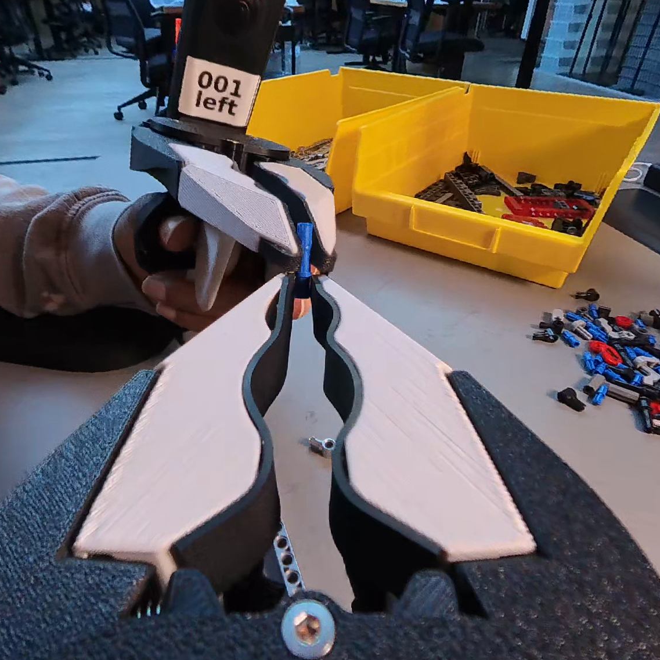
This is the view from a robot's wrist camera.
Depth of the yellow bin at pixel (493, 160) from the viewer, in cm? 63.2
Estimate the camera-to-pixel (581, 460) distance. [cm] 26.0
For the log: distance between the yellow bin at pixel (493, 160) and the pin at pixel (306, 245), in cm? 56.8
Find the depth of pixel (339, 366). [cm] 10.3
